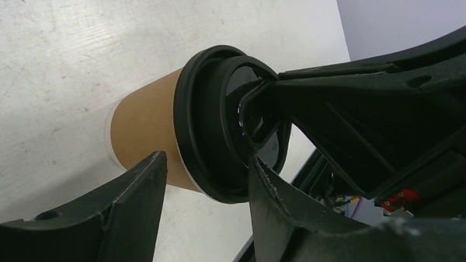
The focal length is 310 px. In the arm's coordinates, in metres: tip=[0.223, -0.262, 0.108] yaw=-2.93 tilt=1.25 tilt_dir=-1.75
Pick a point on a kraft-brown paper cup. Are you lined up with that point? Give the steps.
Kraft-brown paper cup: pixel (146, 130)
Where the gripper would land if lowered vertically: (205, 160)
Offset right in the image ~ -0.008 m
Offset up in the image ~ 0.018 m
Image right, in the arm's axes = (cos(yaw), sin(yaw)) = (cos(-2.93), sin(-2.93)) = (-0.978, -0.210)
Image up, in the arm's axes = (-sin(yaw), cos(yaw)) = (0.210, -0.978)
Move = offset right * image right + offset up * image up = -0.008 * (-0.978, -0.210) + 0.018 * (0.210, -0.978) = (0.012, -0.016) m
Goal = tip + move = (0.223, -0.262) + (0.012, -0.016) = (0.235, -0.278) m
Length of the move = sqrt(0.012**2 + (-0.016)**2) = 0.02000 m
Lined up (within 0.02 m)? 0.02000 >= 0.02, so no
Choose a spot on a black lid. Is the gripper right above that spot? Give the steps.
Black lid: pixel (206, 130)
Where the gripper would land if lowered vertically: (205, 160)
Offset right in the image ~ -0.006 m
Offset up in the image ~ 0.015 m
Image right, in the arm's axes = (cos(yaw), sin(yaw)) = (cos(-2.93), sin(-2.93)) = (-0.978, -0.210)
Image up, in the arm's axes = (-sin(yaw), cos(yaw)) = (0.210, -0.978)
Move = offset right * image right + offset up * image up = -0.006 * (-0.978, -0.210) + 0.015 * (0.210, -0.978) = (0.009, -0.013) m
Goal = tip + move = (0.223, -0.262) + (0.009, -0.013) = (0.232, -0.275) m
Length of the move = sqrt(0.009**2 + (-0.013)**2) = 0.016 m
Lined up (within 0.02 m)? 0.016 < 0.02, so yes
